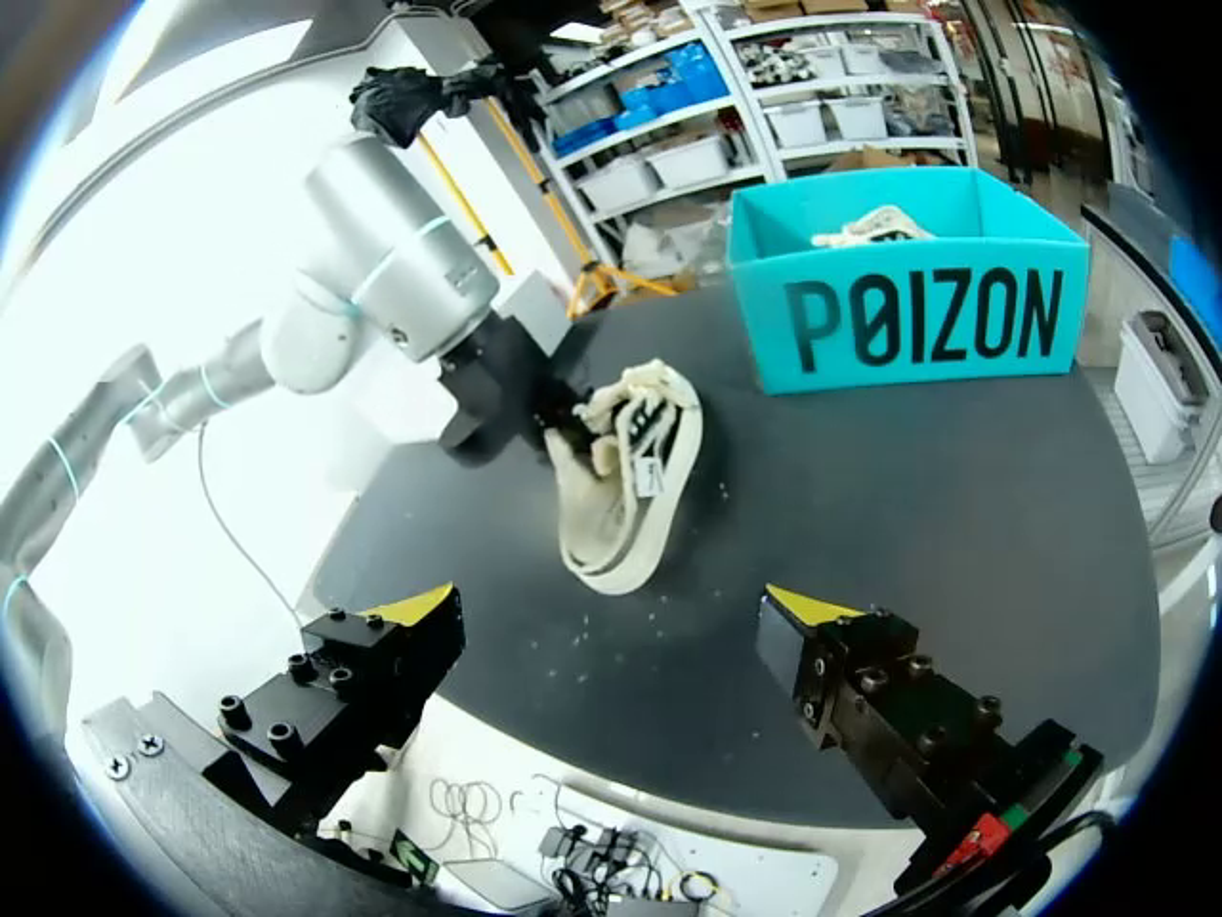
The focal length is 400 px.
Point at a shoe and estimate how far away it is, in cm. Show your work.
Pixel: (621, 491)
Opposite edges: (557, 489), (690, 470)
Size in the image = √((690 − 557)² + (489 − 470)²) = 134 px
True size ≈ 12.1 cm
Distance = focal length × true size / size in the image = 400 × 12.1 / 134 = 36.1 cm
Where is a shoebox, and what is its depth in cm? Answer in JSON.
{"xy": [837, 339], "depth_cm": 32.9}
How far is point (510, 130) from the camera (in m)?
1.575
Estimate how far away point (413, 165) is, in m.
1.620
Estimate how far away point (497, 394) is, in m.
0.292
